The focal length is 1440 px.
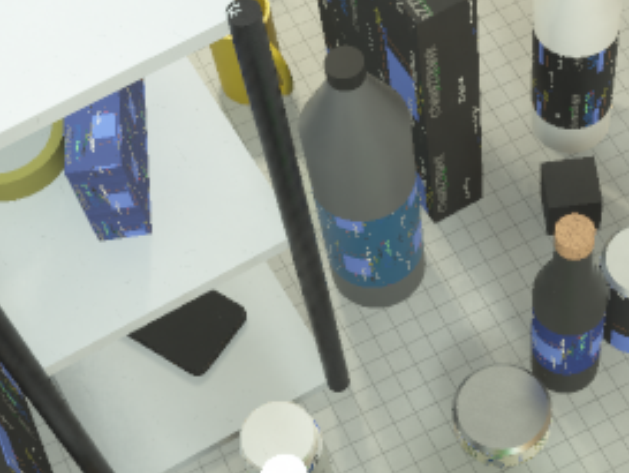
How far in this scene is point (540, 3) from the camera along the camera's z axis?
1215 millimetres

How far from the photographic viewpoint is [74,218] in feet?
3.531

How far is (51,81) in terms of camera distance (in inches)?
32.35

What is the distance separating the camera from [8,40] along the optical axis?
2.757 feet

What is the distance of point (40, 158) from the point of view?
107.7 centimetres

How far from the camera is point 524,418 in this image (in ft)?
3.930

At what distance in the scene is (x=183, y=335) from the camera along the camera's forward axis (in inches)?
50.87

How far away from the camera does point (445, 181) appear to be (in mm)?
1290
